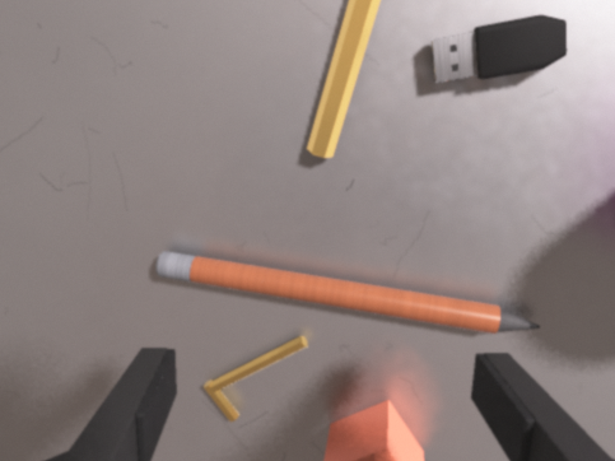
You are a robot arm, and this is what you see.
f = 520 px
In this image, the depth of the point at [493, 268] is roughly 18cm.
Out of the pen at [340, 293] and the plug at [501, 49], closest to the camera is the plug.
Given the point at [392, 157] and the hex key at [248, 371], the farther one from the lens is the hex key at [248, 371].
